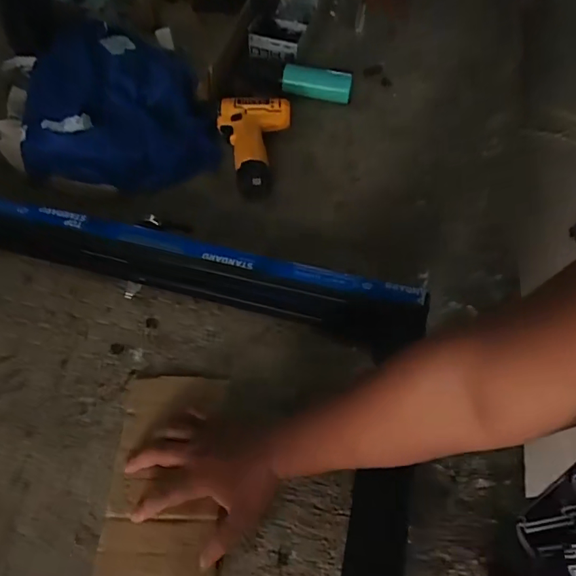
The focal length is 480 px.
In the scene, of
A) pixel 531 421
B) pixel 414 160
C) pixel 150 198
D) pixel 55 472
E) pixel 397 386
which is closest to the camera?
pixel 531 421

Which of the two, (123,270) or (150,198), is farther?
(150,198)

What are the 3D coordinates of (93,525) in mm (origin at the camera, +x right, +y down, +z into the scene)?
(-197, 241, 488)

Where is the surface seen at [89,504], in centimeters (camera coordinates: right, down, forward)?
(-20.7, 22.5, 50.1)

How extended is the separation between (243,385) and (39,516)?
25.0 cm

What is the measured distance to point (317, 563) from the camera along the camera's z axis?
1.570ft

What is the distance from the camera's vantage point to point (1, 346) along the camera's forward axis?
0.59 m

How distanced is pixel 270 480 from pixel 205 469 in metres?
0.06

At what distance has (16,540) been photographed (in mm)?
477

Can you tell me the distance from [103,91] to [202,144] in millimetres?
161

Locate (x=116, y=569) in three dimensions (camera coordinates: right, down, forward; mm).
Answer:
(-164, 269, 461)

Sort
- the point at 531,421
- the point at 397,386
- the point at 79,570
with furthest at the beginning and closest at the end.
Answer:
the point at 79,570 > the point at 397,386 > the point at 531,421

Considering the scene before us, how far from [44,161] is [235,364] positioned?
40.9 centimetres

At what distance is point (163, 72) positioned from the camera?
2.422 feet

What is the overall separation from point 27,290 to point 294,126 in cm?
47.2

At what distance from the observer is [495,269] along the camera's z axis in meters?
0.71

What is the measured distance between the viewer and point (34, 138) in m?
0.68

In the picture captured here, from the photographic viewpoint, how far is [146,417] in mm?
547

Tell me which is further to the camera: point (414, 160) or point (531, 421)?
point (414, 160)

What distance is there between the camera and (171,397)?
1.862 feet

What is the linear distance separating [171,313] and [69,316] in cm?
12.8

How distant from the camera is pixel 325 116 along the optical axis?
834 millimetres

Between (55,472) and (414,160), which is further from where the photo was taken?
(414,160)
